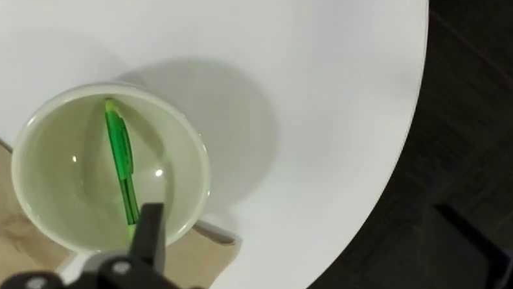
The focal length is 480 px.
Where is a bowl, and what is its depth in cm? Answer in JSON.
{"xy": [64, 175], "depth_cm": 35.9}
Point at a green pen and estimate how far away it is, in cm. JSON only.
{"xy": [116, 125], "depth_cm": 34.3}
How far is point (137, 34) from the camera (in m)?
0.336
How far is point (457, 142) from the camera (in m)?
1.366
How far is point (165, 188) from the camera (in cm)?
37.8
